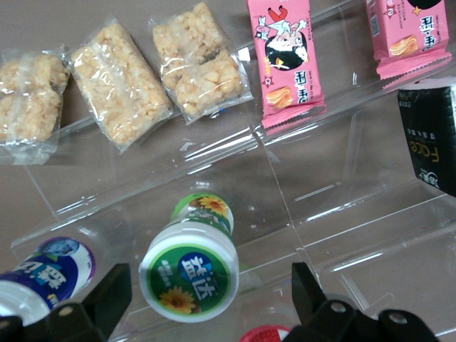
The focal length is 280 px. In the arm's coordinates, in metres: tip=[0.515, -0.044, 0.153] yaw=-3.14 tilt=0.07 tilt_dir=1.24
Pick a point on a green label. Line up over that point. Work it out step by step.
Green label: at (189, 281)
Going straight down, the gripper lands at: (213, 265)
Offset right in the picture ≈ -0.013 m
Offset up in the picture ≈ -0.005 m
Picture right, in the arm's axes = (cos(yaw), sin(yaw)) = (cos(-3.14), sin(-3.14)) = (-1.000, -0.002)
Picture up, in the arm's axes = (-sin(yaw), cos(yaw)) = (0.002, -1.000)
Move = offset right × picture right + offset up × picture up = -0.013 × (-1.000, -0.002) + (-0.005) × (0.002, -1.000) = (0.013, 0.005) m
Goal = tip + move = (0.515, -0.044) + (0.013, 0.005) = (0.528, -0.039) m
Distance to move = √(0.013² + 0.005²) = 0.014 m
Lined up already (within 0.02 m)? 0.014 < 0.02, so yes
